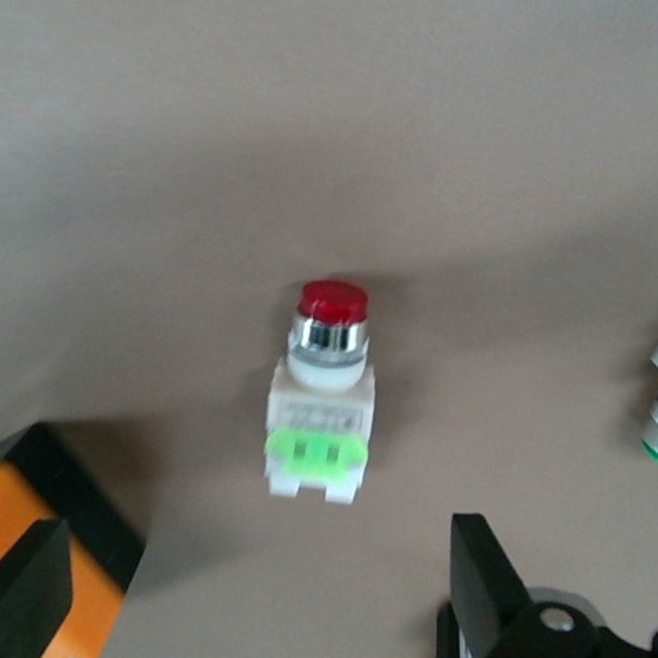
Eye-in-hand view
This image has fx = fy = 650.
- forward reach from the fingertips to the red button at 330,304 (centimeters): 5.7
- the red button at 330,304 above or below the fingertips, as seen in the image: above
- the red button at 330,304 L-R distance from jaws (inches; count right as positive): +0.7
